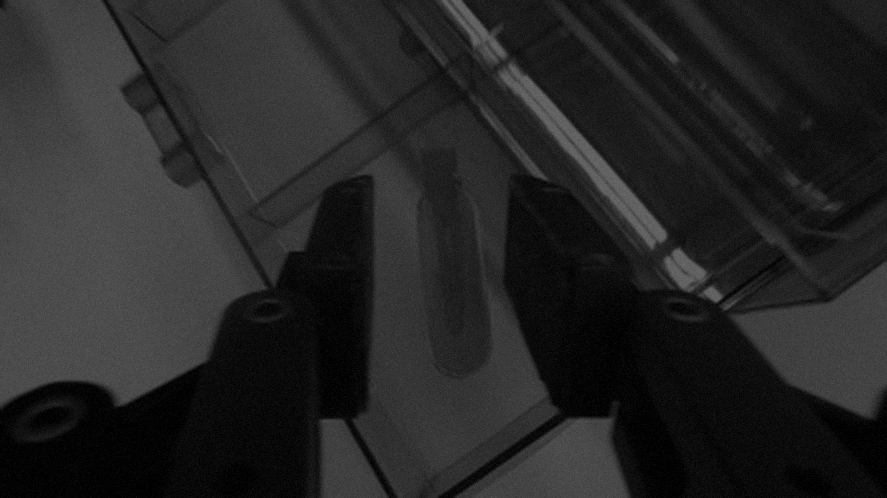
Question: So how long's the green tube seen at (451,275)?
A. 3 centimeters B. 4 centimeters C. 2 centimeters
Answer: B

